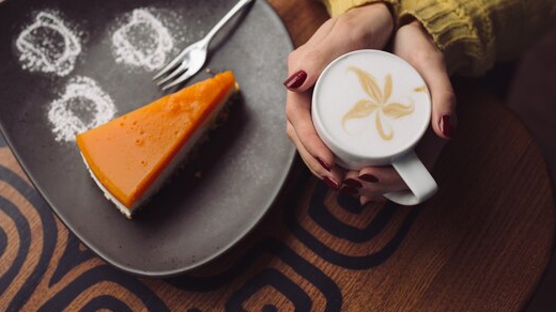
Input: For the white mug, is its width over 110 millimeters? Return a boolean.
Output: False
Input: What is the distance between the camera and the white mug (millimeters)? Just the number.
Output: 515
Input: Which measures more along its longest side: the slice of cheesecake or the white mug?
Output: slice of cheesecake
